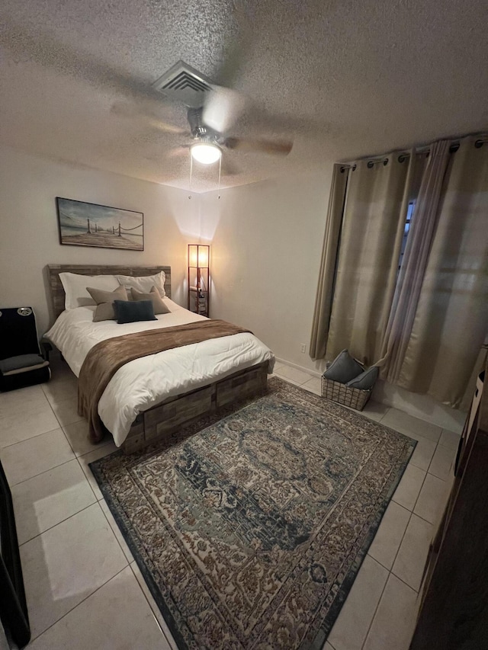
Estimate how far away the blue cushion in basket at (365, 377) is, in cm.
247.7
